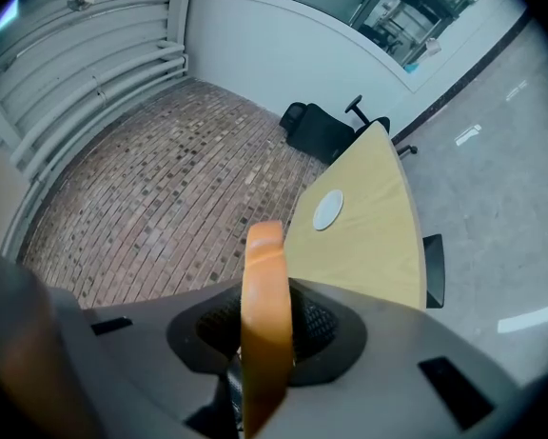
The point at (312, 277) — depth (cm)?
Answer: 39.4 centimeters
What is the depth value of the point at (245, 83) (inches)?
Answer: 48.0 inches
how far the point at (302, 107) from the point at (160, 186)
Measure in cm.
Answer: 143.4 centimeters
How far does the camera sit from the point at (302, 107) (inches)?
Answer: 46.9 inches
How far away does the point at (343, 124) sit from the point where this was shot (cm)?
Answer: 120.7 centimeters
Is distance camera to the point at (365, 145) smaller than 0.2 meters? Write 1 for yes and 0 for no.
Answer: 0
